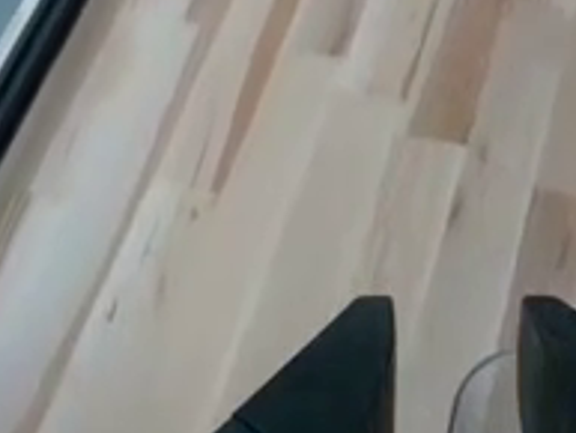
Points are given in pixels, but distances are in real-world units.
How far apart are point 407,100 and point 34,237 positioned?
0.238 meters

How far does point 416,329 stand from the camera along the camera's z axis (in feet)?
1.732

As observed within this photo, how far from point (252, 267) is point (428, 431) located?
0.447ft

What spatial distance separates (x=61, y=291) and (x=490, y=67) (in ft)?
0.961

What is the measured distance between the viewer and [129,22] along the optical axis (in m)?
0.653

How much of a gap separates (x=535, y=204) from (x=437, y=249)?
0.211 feet

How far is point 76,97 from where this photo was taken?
628 mm

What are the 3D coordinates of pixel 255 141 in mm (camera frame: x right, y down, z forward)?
(-19, -46, 597)

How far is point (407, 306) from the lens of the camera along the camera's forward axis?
1.756 feet

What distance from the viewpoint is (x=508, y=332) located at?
0.520m

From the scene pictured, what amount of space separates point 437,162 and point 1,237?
261 mm

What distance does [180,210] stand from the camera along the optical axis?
582mm

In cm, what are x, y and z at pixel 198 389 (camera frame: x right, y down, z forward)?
(-4.6, 9.2, 52.9)

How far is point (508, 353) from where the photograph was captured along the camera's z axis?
51.4cm

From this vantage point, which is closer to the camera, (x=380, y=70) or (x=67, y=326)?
(x=67, y=326)

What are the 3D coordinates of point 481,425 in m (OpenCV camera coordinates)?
(0.101, 0.108, 0.500)

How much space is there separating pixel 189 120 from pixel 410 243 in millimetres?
161

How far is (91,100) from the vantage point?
2.053ft

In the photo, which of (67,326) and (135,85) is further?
(135,85)

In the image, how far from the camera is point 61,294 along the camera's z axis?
565mm
